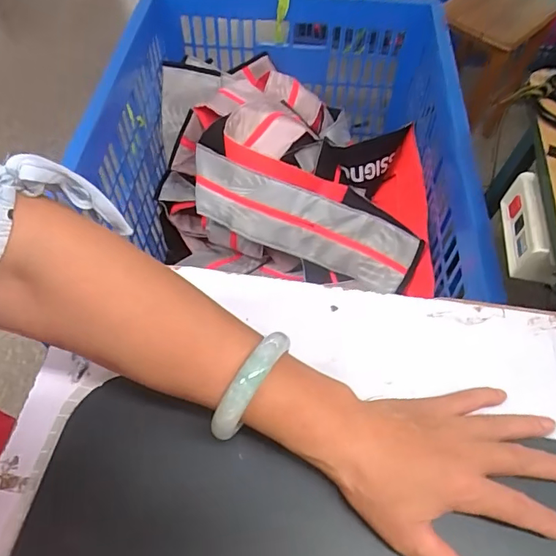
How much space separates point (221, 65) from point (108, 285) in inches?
40.23

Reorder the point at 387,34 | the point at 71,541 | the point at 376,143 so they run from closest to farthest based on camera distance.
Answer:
the point at 71,541
the point at 376,143
the point at 387,34

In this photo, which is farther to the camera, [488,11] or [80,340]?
[488,11]

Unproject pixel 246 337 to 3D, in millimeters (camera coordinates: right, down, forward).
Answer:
(-19, 36, 293)

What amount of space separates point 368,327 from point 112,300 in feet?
0.703

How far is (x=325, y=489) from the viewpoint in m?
0.317

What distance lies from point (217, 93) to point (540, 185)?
70.9 centimetres

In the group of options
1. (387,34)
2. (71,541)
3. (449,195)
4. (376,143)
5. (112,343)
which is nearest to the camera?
(112,343)

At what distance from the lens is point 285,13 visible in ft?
3.373

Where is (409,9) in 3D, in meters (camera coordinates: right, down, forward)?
(0.283, -0.576, 1.032)

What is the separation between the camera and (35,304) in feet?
0.826

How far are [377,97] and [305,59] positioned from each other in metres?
0.221

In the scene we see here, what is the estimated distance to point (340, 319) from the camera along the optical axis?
39.4 centimetres

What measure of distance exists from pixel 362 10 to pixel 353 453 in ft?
3.349

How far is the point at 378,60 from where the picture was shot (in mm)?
1150

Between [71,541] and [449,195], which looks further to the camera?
[449,195]

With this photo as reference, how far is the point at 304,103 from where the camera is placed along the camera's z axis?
106.3cm

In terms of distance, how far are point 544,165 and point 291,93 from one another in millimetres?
644

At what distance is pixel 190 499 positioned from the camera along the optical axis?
30.9 cm

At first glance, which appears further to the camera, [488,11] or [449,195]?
[488,11]

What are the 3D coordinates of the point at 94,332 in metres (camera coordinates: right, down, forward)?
(-0.098, 0.029, 0.258)

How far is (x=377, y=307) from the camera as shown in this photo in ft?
1.308

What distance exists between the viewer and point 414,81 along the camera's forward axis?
3.618 feet
